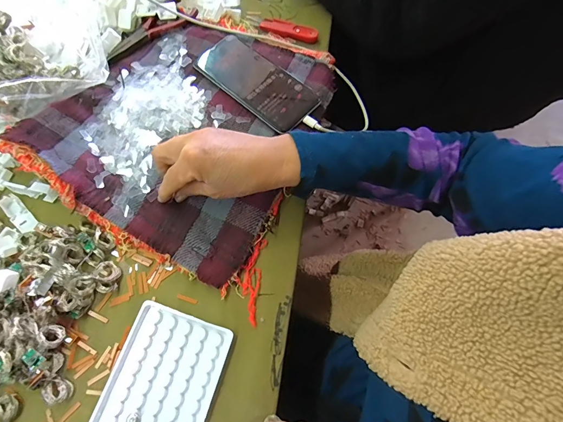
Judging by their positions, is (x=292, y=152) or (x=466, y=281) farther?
(x=292, y=152)

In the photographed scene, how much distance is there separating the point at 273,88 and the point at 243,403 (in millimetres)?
346

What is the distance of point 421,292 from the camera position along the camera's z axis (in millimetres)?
257

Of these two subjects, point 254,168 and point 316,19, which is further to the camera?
point 316,19

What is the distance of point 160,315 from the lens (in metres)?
0.313

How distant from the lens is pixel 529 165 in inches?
11.34

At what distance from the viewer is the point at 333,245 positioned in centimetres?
117.2

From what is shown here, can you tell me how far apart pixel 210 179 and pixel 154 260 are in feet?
0.376

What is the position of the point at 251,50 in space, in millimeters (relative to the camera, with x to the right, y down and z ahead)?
(-41, -212, 436)

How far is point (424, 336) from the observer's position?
24.9 cm

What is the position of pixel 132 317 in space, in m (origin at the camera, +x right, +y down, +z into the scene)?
(-0.148, 0.106, 0.315)

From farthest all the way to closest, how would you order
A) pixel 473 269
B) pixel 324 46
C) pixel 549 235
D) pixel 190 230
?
pixel 324 46 → pixel 190 230 → pixel 473 269 → pixel 549 235

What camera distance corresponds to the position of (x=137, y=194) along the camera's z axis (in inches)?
13.71

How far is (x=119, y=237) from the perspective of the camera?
1.104 ft

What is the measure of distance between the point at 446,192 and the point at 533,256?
16.1 centimetres

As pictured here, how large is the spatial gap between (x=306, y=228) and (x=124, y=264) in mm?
892

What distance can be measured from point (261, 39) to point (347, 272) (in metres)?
0.342

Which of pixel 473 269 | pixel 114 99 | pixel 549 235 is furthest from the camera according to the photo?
pixel 114 99

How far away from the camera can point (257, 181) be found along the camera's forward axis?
0.309m

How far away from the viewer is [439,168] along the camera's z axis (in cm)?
34.3

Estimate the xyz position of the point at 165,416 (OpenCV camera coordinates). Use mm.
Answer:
(-102, 180, 281)

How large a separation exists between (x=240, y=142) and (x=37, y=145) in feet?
0.725

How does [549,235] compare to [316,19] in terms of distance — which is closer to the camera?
[549,235]
